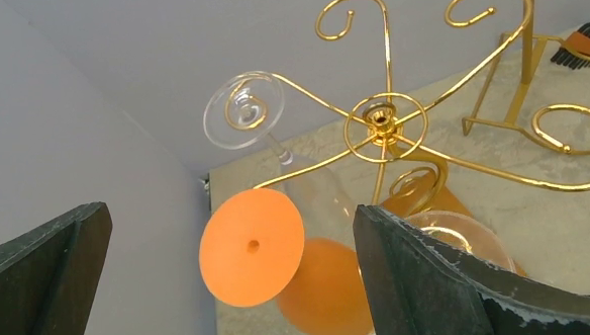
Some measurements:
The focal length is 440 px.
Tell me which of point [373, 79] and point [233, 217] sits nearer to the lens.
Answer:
point [233, 217]
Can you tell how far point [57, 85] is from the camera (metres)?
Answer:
0.518
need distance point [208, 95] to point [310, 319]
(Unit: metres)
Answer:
0.412
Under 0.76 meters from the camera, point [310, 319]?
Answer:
Yes.
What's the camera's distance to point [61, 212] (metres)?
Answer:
0.465
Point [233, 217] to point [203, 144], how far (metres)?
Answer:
0.471
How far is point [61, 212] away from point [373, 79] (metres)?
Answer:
0.476
